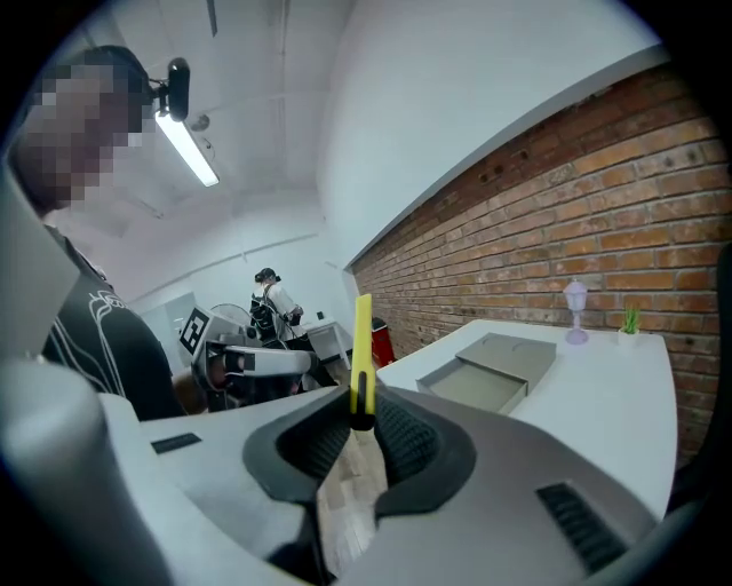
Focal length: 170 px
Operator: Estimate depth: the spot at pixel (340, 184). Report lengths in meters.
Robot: 1.63 metres.
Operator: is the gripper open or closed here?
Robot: It's closed on the slim yellow object, which is held between its fingertips.
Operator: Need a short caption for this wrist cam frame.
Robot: A gripper holds a slim yellow object beside a white table and a brick wall, with people working nearby.
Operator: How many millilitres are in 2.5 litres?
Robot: 2500 mL
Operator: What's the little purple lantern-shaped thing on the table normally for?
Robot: A lantern like that is normally used for decoration or to give a soft light.
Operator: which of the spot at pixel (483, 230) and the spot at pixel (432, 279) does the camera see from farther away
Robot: The spot at pixel (432, 279).
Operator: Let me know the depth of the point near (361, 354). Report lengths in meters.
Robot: 0.11 metres.
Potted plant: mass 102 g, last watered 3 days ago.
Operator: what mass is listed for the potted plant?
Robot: 102 g
